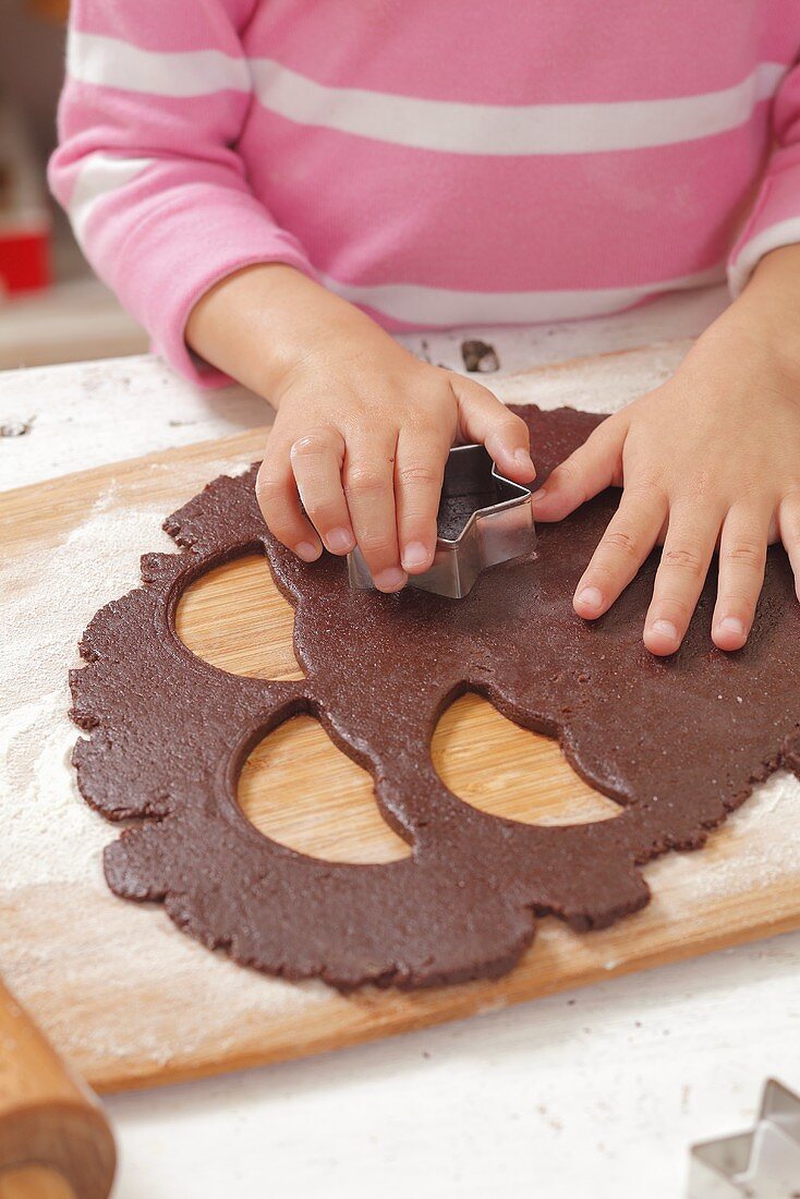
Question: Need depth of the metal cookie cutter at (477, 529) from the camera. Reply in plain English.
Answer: Along the camera's viewing axis, the metal cookie cutter at (477, 529) is 21.4 inches out.

